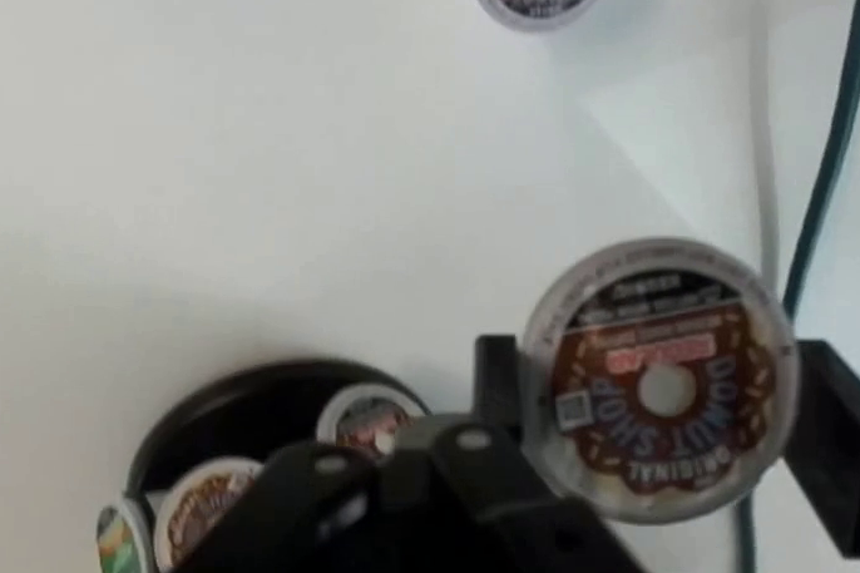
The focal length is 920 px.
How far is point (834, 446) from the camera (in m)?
0.143
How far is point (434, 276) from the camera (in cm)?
39.8
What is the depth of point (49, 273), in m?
0.349
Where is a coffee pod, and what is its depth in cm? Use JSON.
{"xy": [661, 347], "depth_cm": 15.7}
